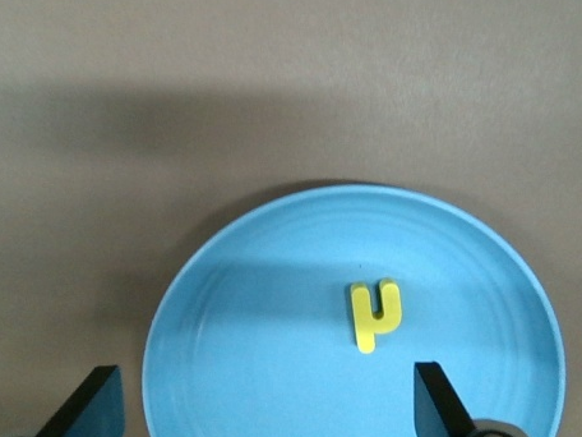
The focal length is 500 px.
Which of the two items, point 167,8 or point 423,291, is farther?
point 423,291

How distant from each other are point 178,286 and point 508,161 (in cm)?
16.5

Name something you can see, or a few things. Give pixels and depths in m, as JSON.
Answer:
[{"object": "small yellow letter", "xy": [364, 322], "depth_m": 0.237}, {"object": "sky blue plate", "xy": [262, 317], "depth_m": 0.246}]

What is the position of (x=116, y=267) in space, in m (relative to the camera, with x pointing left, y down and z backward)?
(0.086, 0.024, -0.247)

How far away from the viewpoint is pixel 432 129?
0.753ft

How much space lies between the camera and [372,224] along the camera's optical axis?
230 millimetres

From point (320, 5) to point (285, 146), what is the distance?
6.6cm

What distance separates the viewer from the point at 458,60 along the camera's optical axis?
222 mm

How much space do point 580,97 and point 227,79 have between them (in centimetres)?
16.5

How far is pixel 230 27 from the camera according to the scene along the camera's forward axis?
22.1 cm

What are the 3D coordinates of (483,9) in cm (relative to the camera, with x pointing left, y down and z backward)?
(-8.8, -9.5, -21.7)

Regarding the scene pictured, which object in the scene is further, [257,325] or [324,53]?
[257,325]

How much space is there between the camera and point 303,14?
0.720ft

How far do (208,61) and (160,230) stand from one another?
0.084 meters

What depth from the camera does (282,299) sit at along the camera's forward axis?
0.244m

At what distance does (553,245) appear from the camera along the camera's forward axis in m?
0.240

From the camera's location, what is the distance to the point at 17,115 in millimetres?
231
